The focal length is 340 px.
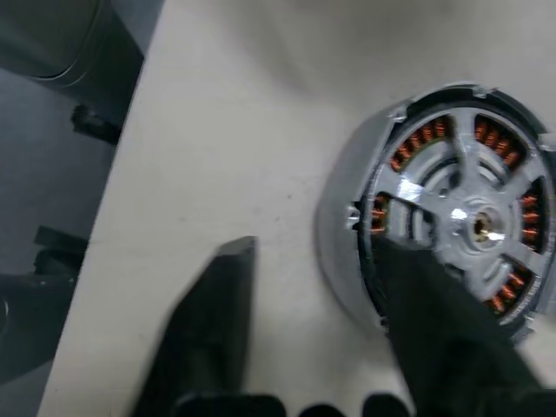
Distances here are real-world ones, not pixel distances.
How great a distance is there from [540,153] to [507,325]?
0.200 ft

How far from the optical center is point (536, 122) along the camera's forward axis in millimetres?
116

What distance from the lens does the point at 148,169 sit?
4.34 inches

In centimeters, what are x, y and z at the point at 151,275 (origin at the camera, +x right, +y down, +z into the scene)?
(-3.9, 2.2, 11.0)

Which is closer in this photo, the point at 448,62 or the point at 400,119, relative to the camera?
the point at 400,119

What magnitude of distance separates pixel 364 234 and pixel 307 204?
0.027 m

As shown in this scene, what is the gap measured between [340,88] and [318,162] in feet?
0.100

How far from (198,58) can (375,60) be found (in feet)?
0.225

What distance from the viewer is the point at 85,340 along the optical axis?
10.5 cm

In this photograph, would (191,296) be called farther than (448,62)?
No

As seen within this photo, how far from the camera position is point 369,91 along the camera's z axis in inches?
5.24

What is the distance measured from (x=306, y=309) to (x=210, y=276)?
0.058 m

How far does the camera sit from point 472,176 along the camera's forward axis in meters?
0.111

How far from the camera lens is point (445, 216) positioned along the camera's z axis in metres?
0.107

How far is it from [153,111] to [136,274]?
0.174ft

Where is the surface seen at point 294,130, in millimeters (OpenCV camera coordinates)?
(7, -29, 125)

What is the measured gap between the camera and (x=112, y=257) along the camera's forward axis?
0.107m

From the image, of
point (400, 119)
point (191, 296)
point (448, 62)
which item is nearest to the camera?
point (191, 296)

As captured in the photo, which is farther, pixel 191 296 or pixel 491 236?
pixel 491 236

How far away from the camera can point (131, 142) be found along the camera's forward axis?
10.8cm

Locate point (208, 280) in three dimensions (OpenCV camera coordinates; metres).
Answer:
(-0.014, 0.015, 0.073)

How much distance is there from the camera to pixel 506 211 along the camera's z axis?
4.42 inches

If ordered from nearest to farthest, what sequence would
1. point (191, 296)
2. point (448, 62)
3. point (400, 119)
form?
1. point (191, 296)
2. point (400, 119)
3. point (448, 62)
